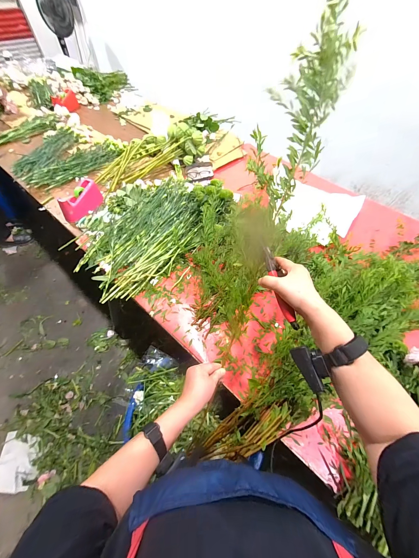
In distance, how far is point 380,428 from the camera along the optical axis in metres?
0.289

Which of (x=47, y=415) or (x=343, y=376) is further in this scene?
(x=47, y=415)

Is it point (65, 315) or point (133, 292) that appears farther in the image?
point (65, 315)

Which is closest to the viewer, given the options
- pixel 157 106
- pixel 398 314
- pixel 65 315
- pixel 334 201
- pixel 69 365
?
pixel 398 314

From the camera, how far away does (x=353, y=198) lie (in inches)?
43.96

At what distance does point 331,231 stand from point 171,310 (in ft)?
2.668

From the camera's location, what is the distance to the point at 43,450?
46.51 inches

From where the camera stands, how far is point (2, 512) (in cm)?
103.8

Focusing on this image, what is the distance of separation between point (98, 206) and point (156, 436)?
3.536ft

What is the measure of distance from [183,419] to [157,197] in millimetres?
969

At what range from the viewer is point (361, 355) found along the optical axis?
1.062ft

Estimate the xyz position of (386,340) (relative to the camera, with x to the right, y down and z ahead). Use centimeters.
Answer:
(54.3, 18.7, 66.8)

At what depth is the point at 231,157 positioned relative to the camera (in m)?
1.392

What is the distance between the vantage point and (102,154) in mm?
1381

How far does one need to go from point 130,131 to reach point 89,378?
1787 millimetres

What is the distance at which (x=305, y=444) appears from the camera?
58.8 cm

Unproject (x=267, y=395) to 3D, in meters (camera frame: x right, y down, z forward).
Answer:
(0.162, 0.326, 0.610)

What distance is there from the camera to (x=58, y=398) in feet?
4.319

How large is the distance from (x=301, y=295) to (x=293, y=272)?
53 millimetres

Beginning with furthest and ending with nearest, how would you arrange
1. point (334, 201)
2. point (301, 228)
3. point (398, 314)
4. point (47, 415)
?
point (47, 415), point (334, 201), point (301, 228), point (398, 314)

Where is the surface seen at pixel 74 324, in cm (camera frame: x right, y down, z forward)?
(-100.3, 33.6, 162.6)

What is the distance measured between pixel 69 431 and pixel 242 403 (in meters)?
1.174

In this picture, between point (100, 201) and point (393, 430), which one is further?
point (100, 201)
